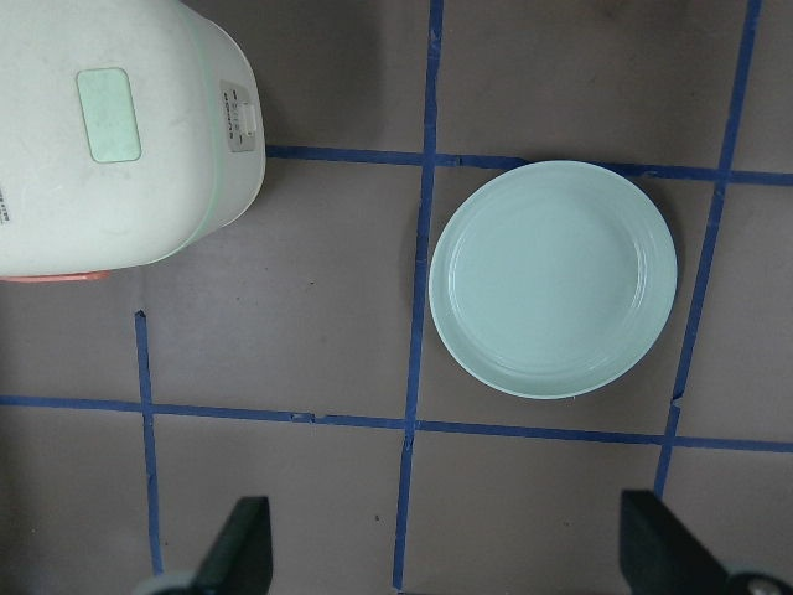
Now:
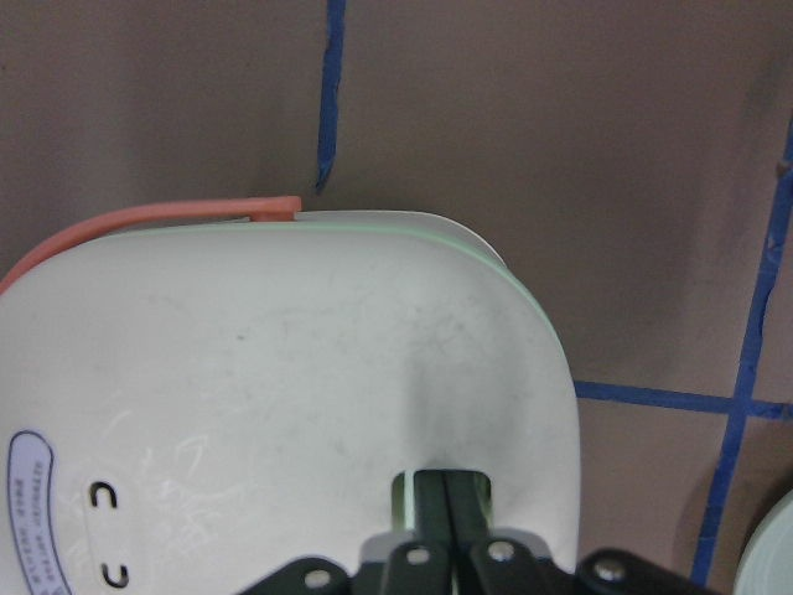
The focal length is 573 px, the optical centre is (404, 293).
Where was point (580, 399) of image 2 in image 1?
[321, 162]
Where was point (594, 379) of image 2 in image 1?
[327, 145]
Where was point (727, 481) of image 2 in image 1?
[428, 216]
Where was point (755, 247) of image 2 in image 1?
[422, 39]
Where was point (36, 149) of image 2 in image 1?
out of view
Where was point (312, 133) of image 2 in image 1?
out of view
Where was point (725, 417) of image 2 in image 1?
[420, 168]
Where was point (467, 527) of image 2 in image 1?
on the gripper
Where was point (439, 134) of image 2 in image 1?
out of view
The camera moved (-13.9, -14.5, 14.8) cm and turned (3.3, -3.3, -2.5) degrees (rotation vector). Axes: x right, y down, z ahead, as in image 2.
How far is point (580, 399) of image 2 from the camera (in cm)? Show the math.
In image 1: (321, 162)
Lens distortion: small
Corrected for the turn = (321, 162) rotated by (-3.3, 3.3, 2.5) degrees = (360, 194)
Parallax in x = 360 - 580 = -220 px
Pixels from centre = 360 - 404 = -44 px
Depth = (focal length * move right - pixels from centre * move ahead) / parallax = (573 * (-13.9) - (-44) * 14.8) / (-220) = (-7964.7 - (-651.2)) / (-220) = -7313.5 / (-220) = 33.2 cm
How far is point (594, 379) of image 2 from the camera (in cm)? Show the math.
In image 1: (327, 145)
Lens distortion: small
Corrected for the turn = (327, 145) rotated by (-3.3, 3.3, 2.5) degrees = (367, 178)
Parallax in x = 367 - 594 = -227 px
Pixels from centre = 367 - 404 = -37 px
Depth = (focal length * move right - pixels from centre * move ahead) / parallax = (573 * (-13.9) - (-37) * 14.8) / (-227) = (-7964.7 - (-547.6)) / (-227) = -7417.1 / (-227) = 32.7 cm
